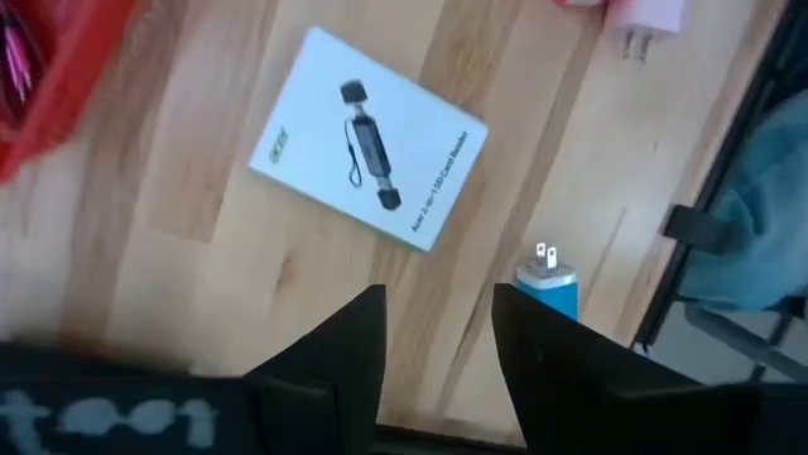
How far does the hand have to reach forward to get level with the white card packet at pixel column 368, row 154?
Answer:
~14.2 cm
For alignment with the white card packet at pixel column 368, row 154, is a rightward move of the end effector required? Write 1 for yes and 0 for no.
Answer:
0
